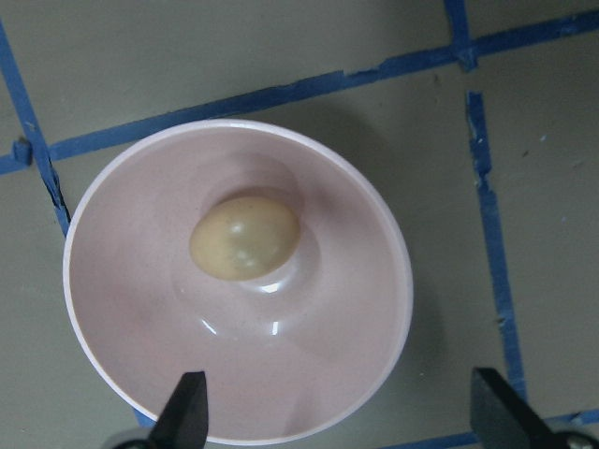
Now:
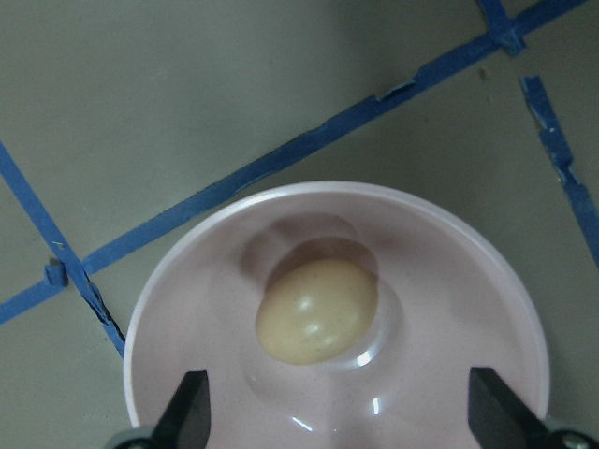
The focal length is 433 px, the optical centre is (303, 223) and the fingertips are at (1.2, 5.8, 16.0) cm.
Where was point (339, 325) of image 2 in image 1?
[260, 254]
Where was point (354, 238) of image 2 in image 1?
[293, 186]
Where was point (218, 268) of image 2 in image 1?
[169, 181]
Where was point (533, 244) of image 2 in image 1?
[442, 230]
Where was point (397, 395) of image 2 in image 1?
[296, 324]
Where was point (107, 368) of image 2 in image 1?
[51, 247]
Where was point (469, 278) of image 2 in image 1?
[375, 245]
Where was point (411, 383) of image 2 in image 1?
[310, 315]
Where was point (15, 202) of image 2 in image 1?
out of view
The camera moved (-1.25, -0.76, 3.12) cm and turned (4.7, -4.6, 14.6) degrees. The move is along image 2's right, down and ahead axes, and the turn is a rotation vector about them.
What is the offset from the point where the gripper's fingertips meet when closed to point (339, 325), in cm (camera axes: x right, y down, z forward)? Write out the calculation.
Match in image 1: (260, 254)
Lens distortion: small
With the camera's turn undone = (260, 254) rotated by (-4.7, 4.6, -14.6) degrees = (308, 295)
Shift in x = 308 - 339 = -31 px
Pixels from centre = 308 - 303 = 5 px
Depth = (focal length × move right - pixels from centre × move ahead) / shift = (433 × (-1.25) - 5 × 3.12) / (-31) = (-541.25 - 15.6) / (-31) = -556.85 / (-31) = 18.0 cm
Right of the camera = (x - centre x) × depth / focal length = (339 - 303) × 18.0 / 433 = 1.5 cm
Down from the camera = (y - centre y) × depth / focal length = (325 - 223) × 18.0 / 433 = 4.2 cm
Offset = (right, down, depth) - fingertips = (1.5, 4.2, 18.0) - (1.2, 5.8, 16.0) = (0.3, -1.6, 2.0) cm
Between the fingers? no
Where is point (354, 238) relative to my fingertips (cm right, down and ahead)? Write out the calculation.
Match in image 1: (293, 186)
Lens distortion: small
With the camera's turn undone = (293, 186) rotated by (-4.7, 4.6, -14.6) degrees = (323, 221)
Shift in x = 323 - 354 = -31 px
Pixels from centre = 323 - 303 = 20 px
Depth = (focal length × move right - pixels from centre × move ahead) / shift = (433 × (-1.25) - 20 × 3.12) / (-31) = (-541.25 - 62.4) / (-31) = -603.65 / (-31) = 19.5 cm
Right of the camera = (x - centre x) × depth / focal length = (354 - 303) × 19.5 / 433 = 2.3 cm
Down from the camera = (y - centre y) × depth / focal length = (238 - 223) × 19.5 / 433 = 0.7 cm
Offset = (right, down, depth) - fingertips = (2.3, 0.7, 19.5) - (1.2, 5.8, 16.0) = (1.1, -5.1, 3.5) cm
Between the fingers? no
